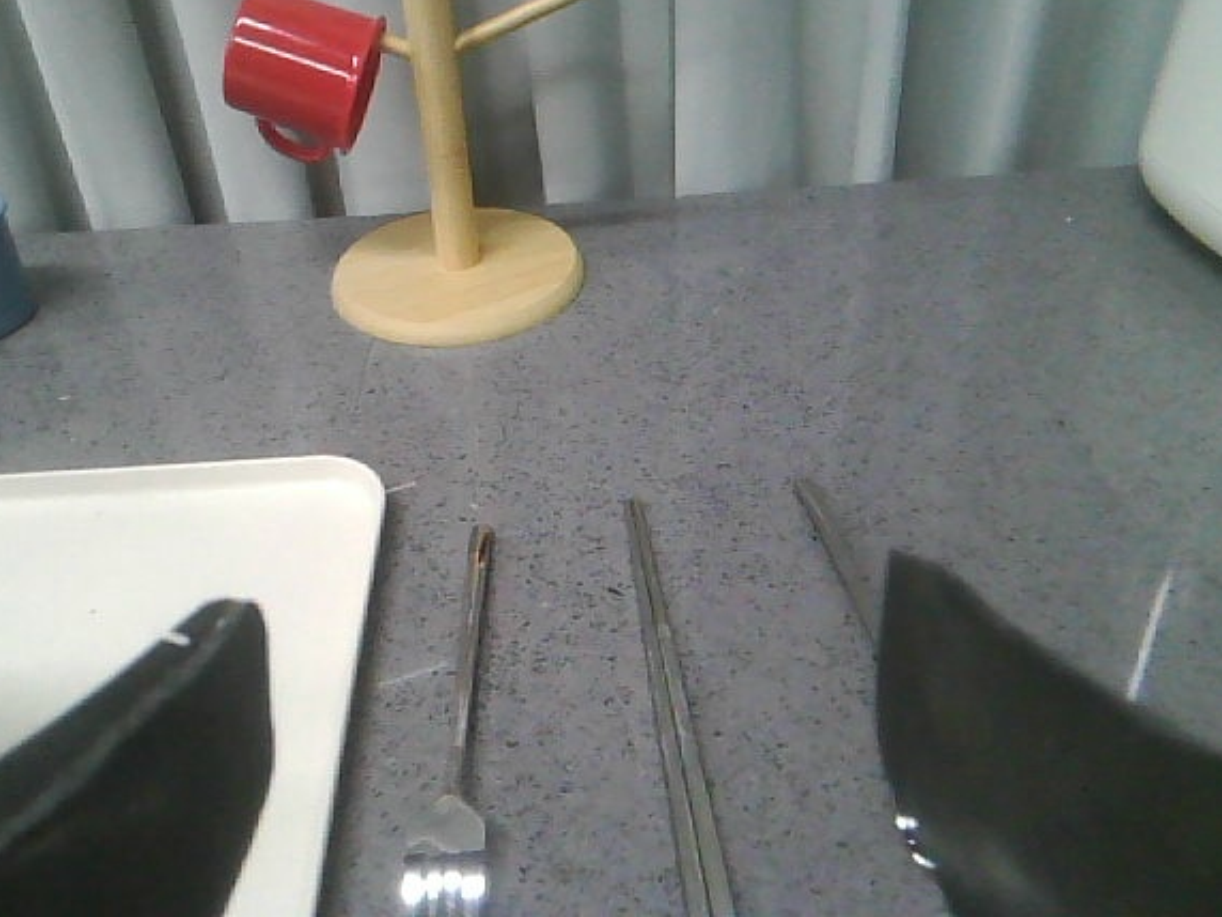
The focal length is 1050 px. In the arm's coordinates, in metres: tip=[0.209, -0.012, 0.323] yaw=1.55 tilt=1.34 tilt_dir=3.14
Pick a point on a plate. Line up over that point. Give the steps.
Plate: pixel (33, 584)
Spot straight below the gripper: below the image
Offset right in the image ≈ -0.240 m
Offset up in the image ≈ 0.236 m
Image right, in the arm's axes = (cos(yaw), sin(yaw)) = (cos(1.55), sin(1.55)) = (0.021, 1.000)
Image up, in the arm's axes = (-sin(yaw), cos(yaw)) = (-1.000, 0.021)
Move = offset right × image right + offset up × image up = -0.240 × (0.021, 1.000) + 0.236 × (-1.000, 0.021) = (-0.241, -0.235) m
New position = tip + move = (0.209, -0.012) + (-0.241, -0.235) = (-0.032, -0.247) m
Distance to move = √((-0.241)² + (-0.235)²) = 0.337 m
Lined up before the move (within 0.02 m)? 0.337 ≥ 0.02, so no
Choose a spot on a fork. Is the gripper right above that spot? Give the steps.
Fork: pixel (445, 883)
Spot straight below the gripper: below the image
Offset right in the image ≈ -0.059 m
Offset up in the image ≈ 0.105 m
Image right, in the arm's axes = (cos(yaw), sin(yaw)) = (cos(1.55), sin(1.55)) = (0.021, 1.000)
Image up, in the arm's axes = (-sin(yaw), cos(yaw)) = (-1.000, 0.021)
Move = offset right × image right + offset up × image up = -0.059 × (0.021, 1.000) + 0.105 × (-1.000, 0.021) = (-0.106, -0.057) m
New position = tip + move = (0.209, -0.012) + (-0.106, -0.057) = (0.103, -0.069) m
Distance to move = √((-0.106)² + (-0.057)²) = 0.120 m
Lined up (within 0.02 m)? 0.120 ≥ 0.02, so no
